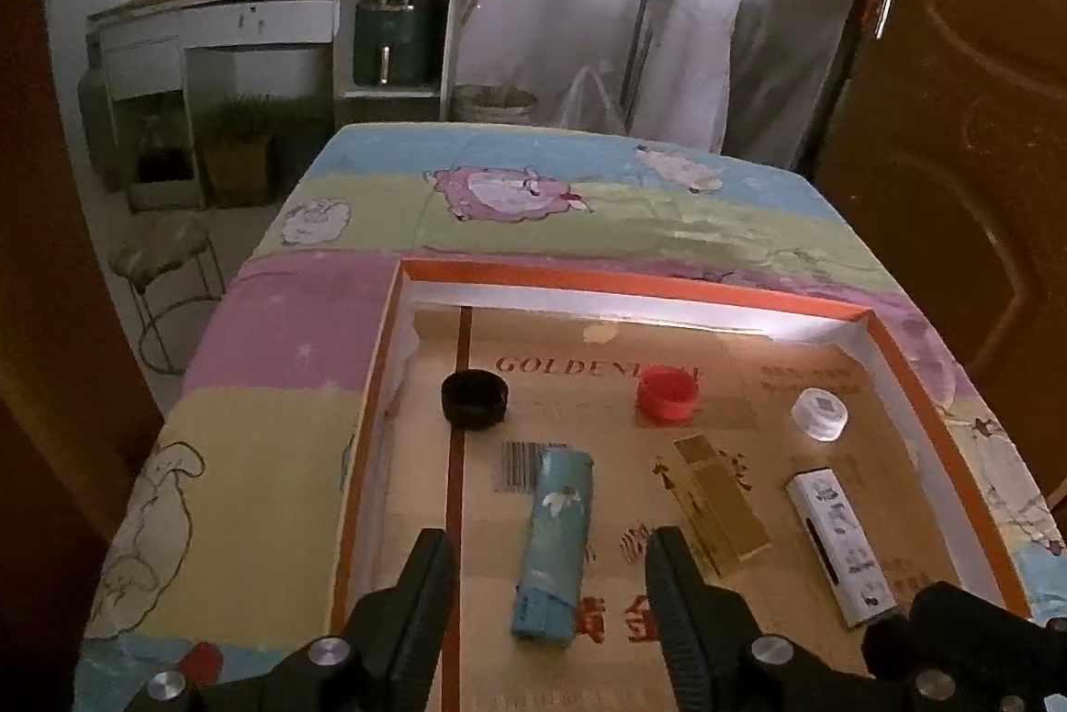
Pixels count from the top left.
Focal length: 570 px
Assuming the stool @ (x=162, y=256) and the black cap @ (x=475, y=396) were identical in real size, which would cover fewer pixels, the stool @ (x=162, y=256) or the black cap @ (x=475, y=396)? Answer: the stool
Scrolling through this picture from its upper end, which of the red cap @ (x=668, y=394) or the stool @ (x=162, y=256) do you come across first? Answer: the stool
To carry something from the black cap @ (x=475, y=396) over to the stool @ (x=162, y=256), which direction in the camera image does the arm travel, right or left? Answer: left
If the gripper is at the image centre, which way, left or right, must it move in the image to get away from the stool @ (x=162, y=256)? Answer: right
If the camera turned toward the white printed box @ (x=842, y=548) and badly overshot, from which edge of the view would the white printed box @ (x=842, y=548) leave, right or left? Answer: left
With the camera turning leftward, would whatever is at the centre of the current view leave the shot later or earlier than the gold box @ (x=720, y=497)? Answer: later
